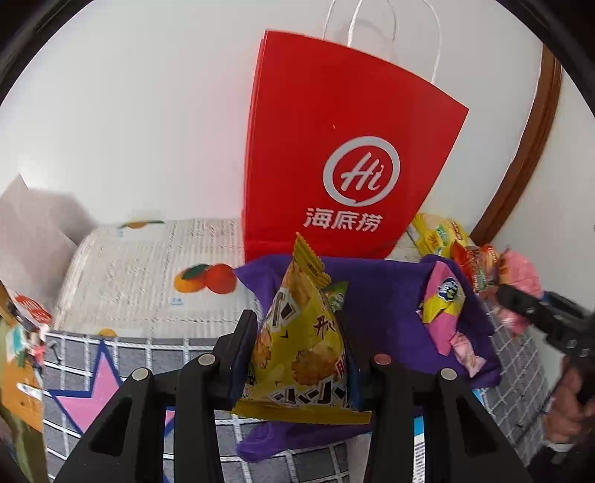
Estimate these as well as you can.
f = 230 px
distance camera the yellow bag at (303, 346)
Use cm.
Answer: 7.8 cm
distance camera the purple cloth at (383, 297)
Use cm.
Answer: 30.0 cm
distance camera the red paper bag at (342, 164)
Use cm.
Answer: 19.9 cm
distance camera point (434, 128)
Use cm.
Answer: 17.4 cm
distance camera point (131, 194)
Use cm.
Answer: 28.3 cm
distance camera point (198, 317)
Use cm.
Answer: 23.9 cm
